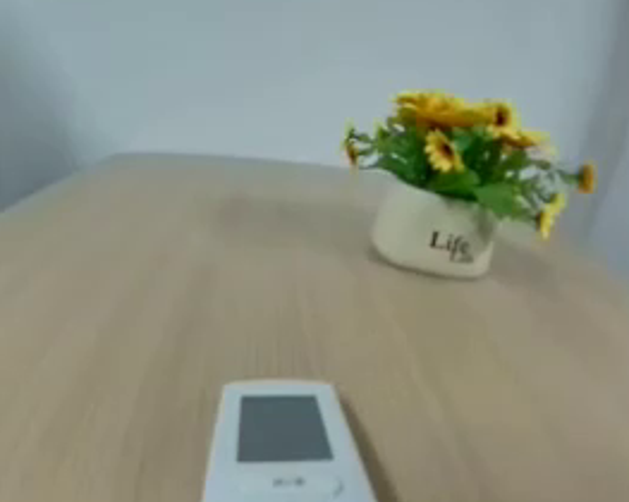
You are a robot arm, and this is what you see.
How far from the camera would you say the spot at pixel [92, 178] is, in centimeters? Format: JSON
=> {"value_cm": 49.8}
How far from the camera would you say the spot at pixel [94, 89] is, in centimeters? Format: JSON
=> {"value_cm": 68.6}
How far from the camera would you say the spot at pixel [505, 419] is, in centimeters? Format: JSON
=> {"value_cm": 16.7}
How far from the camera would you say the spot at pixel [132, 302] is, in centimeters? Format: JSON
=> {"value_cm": 21.0}
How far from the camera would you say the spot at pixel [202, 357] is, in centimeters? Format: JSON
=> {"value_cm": 17.2}
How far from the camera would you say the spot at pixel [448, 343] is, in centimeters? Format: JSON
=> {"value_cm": 22.6}
